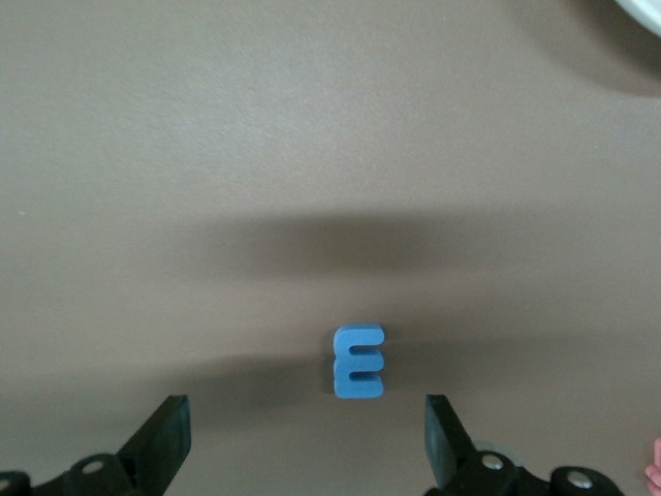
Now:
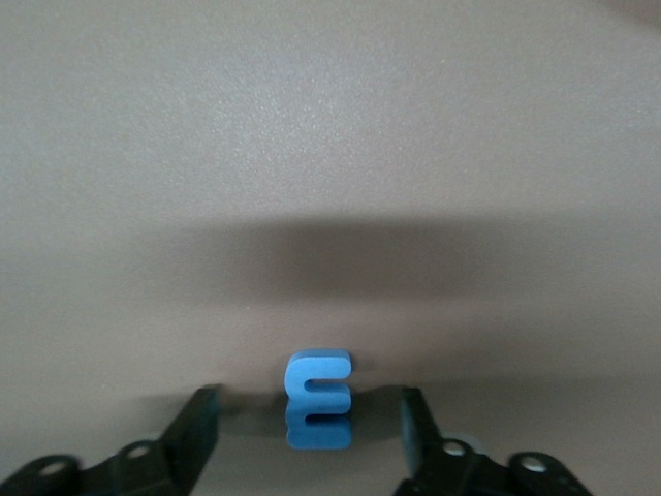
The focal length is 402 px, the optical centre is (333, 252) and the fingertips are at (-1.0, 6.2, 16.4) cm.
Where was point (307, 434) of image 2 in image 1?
[350, 387]
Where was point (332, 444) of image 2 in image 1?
[370, 394]
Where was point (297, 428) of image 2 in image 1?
[343, 382]
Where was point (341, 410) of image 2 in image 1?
[376, 368]
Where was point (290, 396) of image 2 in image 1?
[338, 357]
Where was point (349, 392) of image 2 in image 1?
[382, 355]
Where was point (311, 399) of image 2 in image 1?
[354, 360]
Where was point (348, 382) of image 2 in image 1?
[382, 348]
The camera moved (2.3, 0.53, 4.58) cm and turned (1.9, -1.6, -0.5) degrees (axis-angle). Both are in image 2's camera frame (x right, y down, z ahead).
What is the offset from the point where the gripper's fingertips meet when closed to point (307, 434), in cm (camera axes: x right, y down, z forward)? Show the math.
Match in image 1: (350, 387)
Lens distortion: small
With the camera's turn undone = (350, 387) rotated by (-1.9, 1.6, 0.5) degrees = (360, 402)
Disparity in x = 360 - 307 = 53 px
Pixels from centre = 360 - 333 = 27 px
Depth = (focal length * move right - pixels from centre * move ahead) / disparity = (402 * 2.3 - 27 * 4.58) / 53 = (924.6 - 123.66) / 53 = 800.94 / 53 = 15.1 cm
Right of the camera = (x - centre x) * depth / focal length = (307 - 333) * 15.1 / 402 = -1.0 cm
Down from the camera = (y - centre y) * depth / focal length = (434 - 252) * 15.1 / 402 = 6.8 cm
Offset = (right, down, depth) - fingertips = (-1.0, 6.8, 15.1) - (-1.0, 6.2, 16.4) = (0.0, 0.6, -1.3) cm
If I closed now, would that point be between the fingertips? yes
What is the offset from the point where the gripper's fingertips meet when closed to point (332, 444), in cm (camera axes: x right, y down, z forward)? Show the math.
Match in image 1: (370, 394)
Lens distortion: small
With the camera's turn undone = (370, 394) rotated by (-1.9, 1.6, 0.5) degrees = (381, 410)
Disparity in x = 381 - 332 = 49 px
Pixels from centre = 381 - 333 = 48 px
Depth = (focal length * move right - pixels from centre * move ahead) / disparity = (402 * 2.3 - 48 * 4.58) / 49 = (924.6 - 219.84) / 49 = 704.76 / 49 = 14.4 cm
Right of the camera = (x - centre x) * depth / focal length = (332 - 333) * 14.4 / 402 = 0.0 cm
Down from the camera = (y - centre y) * depth / focal length = (444 - 252) * 14.4 / 402 = 6.9 cm
Offset = (right, down, depth) - fingertips = (0.0, 6.9, 14.4) - (-1.0, 6.2, 16.4) = (1.0, 0.7, -2.0) cm
If I closed now, would that point be between the fingertips? yes
